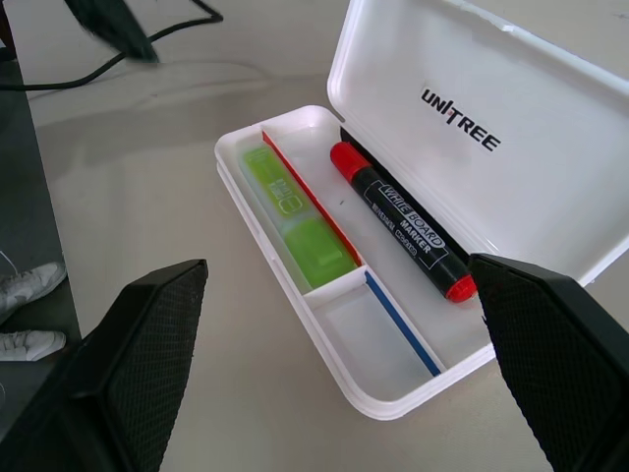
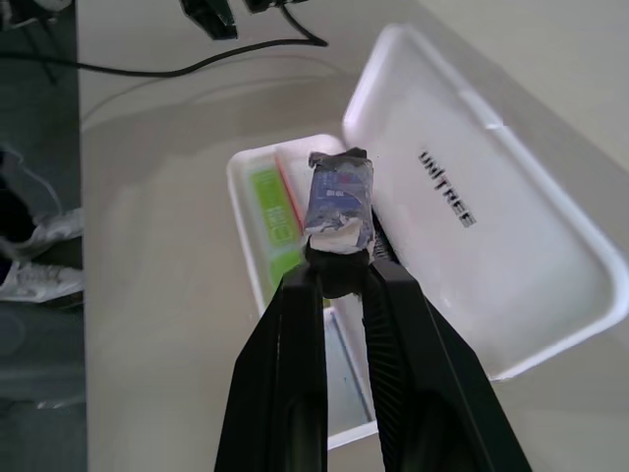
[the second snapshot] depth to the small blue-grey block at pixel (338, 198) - 4 inches
